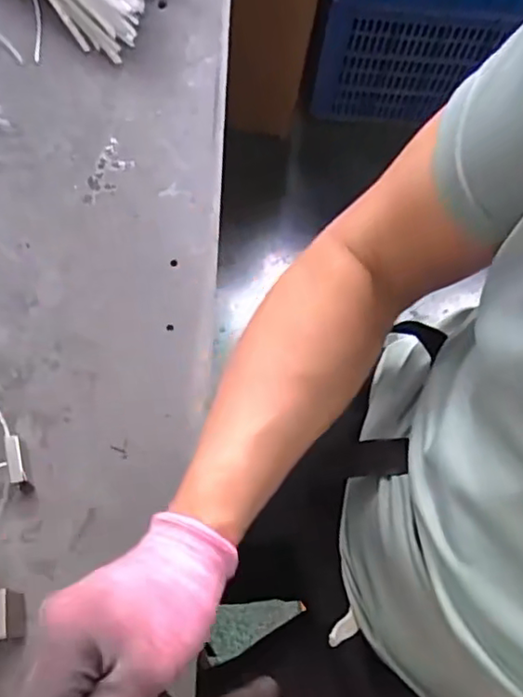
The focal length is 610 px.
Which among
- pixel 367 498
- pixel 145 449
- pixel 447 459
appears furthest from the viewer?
pixel 145 449

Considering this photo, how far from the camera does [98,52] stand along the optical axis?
0.629m

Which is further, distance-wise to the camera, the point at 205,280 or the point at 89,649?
the point at 205,280

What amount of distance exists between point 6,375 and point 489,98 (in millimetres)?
385

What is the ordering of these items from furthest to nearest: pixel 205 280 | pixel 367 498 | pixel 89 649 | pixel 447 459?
pixel 205 280 > pixel 367 498 > pixel 447 459 > pixel 89 649

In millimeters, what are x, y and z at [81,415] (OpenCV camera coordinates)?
(-147, 58, 479)

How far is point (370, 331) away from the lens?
0.373m

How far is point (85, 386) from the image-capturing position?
19.32 inches

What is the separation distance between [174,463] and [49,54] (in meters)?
0.419

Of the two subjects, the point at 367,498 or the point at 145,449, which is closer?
the point at 367,498

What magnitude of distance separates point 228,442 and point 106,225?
313mm

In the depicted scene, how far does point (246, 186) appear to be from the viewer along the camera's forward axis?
1452mm

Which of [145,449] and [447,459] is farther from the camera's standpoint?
[145,449]

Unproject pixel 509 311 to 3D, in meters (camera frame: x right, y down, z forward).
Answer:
(0.107, -0.012, 0.289)

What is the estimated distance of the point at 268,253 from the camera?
4.776ft

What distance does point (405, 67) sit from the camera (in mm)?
1478

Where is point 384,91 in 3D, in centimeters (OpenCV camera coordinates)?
(26.4, -55.7, 154.3)

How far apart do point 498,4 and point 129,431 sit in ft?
4.051

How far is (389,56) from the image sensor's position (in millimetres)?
1453

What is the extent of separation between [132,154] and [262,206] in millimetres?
907

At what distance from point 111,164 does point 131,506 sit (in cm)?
31.3

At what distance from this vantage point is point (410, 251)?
14.11 inches

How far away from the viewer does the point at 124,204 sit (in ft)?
1.873
